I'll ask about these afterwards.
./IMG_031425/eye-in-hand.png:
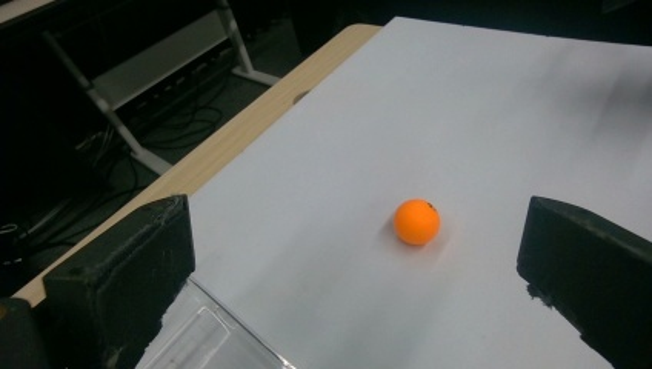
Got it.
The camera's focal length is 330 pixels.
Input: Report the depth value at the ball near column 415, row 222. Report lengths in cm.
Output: About 28.5 cm.
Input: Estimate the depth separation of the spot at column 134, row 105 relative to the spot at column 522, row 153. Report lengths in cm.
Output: About 151.6 cm.
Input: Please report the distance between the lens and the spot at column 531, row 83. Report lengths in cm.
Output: About 42.9 cm.
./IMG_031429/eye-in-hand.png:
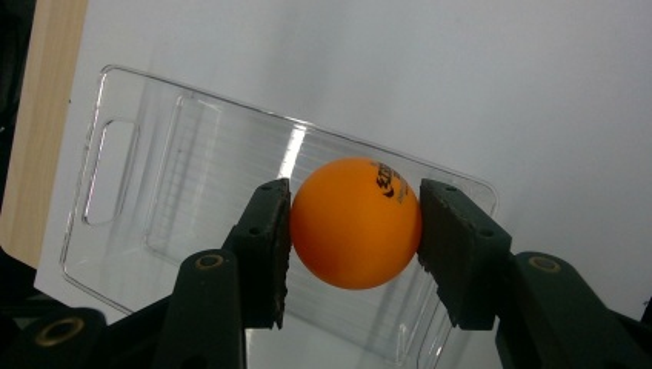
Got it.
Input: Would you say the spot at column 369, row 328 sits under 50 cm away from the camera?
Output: Yes.
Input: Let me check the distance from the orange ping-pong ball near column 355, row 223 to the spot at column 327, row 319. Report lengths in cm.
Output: About 22.4 cm.
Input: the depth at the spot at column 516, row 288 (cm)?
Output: About 6.3 cm.
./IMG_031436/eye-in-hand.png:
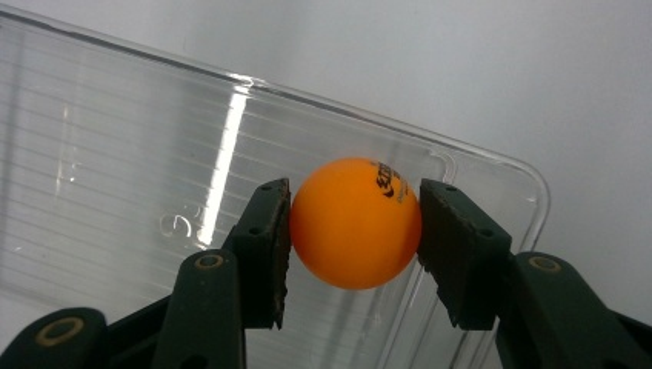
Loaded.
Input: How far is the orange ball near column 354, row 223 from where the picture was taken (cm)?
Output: About 8.1 cm.
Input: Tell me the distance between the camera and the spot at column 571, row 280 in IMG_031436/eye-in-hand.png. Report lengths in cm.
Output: About 6.1 cm.
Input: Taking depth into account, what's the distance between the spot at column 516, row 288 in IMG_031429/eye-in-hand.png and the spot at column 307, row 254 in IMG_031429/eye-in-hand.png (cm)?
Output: About 4.7 cm.
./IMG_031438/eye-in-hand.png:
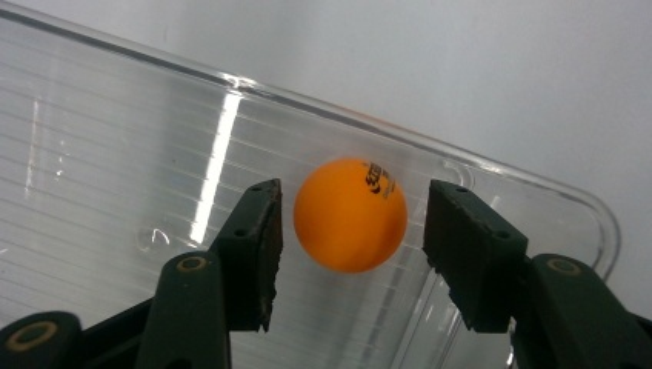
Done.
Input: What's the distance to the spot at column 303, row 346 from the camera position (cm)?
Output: About 16.8 cm.
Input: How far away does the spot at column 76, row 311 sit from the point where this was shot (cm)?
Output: About 17.9 cm.
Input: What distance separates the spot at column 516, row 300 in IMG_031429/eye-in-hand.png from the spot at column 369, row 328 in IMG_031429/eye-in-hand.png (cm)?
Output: About 22.6 cm.
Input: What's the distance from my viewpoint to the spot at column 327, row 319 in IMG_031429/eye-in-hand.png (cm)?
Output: About 27.8 cm.
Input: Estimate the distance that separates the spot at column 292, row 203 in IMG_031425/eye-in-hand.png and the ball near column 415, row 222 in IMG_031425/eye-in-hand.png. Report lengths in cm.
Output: About 14.3 cm.
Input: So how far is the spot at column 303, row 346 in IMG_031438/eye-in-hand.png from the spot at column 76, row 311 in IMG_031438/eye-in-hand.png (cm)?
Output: About 12.5 cm.
